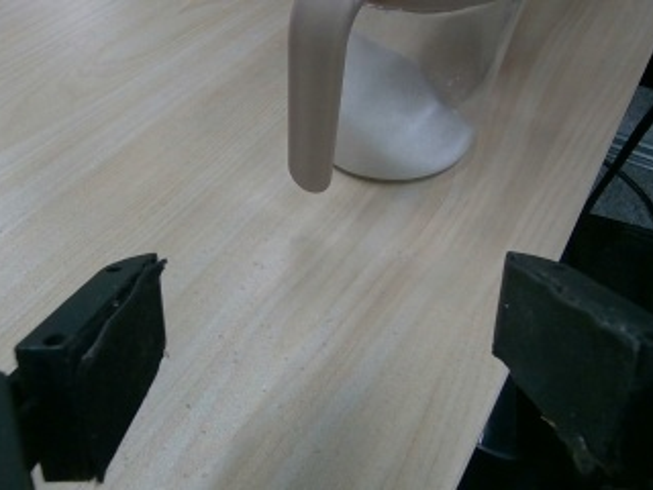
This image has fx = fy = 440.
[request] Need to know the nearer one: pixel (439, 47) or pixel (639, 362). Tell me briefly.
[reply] Looks like pixel (639, 362).
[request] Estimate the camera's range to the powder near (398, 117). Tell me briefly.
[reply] Approximately 19.1 cm.
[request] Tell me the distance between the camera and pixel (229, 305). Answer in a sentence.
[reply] Its depth is about 16.1 cm.
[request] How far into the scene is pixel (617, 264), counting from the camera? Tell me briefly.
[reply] 34.8 cm.
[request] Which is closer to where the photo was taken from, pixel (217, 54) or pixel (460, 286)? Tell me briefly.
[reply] Pixel (460, 286), it seems.
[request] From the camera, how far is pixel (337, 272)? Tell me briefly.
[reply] Roughly 17.1 cm from the viewpoint.
